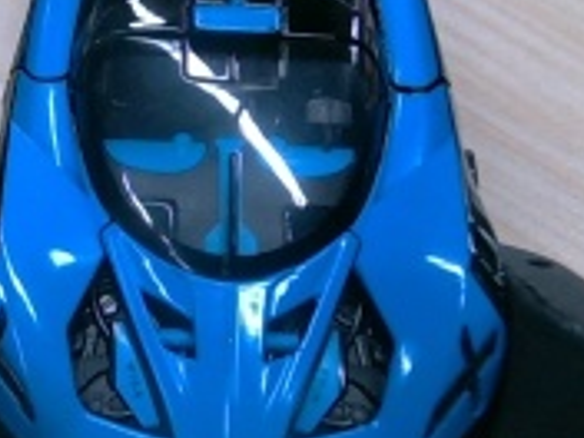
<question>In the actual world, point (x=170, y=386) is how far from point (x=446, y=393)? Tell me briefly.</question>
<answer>Around 3.0 centimetres, point to point.</answer>
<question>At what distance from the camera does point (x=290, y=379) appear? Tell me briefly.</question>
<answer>Estimated at 8.4 centimetres.</answer>
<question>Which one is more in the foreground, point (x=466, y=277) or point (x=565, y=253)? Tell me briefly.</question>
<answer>Point (x=466, y=277), by the look of it.</answer>
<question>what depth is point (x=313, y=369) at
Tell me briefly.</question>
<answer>Approximately 8.5 centimetres.</answer>
